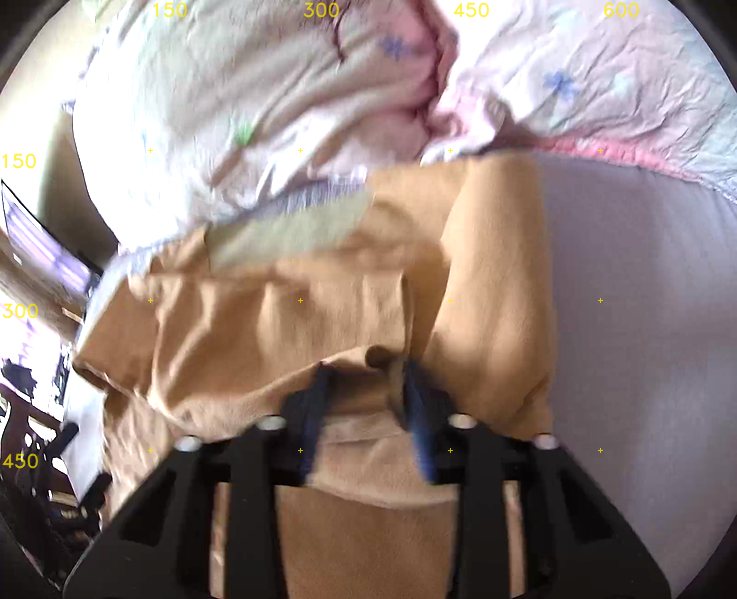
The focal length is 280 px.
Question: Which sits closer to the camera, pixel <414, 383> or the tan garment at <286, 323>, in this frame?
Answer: Pixel <414, 383>

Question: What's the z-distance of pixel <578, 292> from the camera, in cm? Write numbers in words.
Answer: Twelve centimetres

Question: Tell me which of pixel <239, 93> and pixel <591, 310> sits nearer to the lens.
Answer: Pixel <591, 310>

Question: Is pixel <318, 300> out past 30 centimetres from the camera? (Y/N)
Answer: N

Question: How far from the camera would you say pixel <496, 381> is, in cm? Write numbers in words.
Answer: Nine centimetres

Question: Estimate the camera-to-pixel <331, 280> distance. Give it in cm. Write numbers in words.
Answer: Sixteen centimetres

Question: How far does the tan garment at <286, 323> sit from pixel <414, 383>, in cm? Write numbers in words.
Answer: Eight centimetres

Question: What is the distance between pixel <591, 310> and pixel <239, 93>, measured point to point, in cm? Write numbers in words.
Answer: Twenty-six centimetres

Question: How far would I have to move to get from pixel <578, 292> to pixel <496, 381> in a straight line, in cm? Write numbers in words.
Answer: Eight centimetres

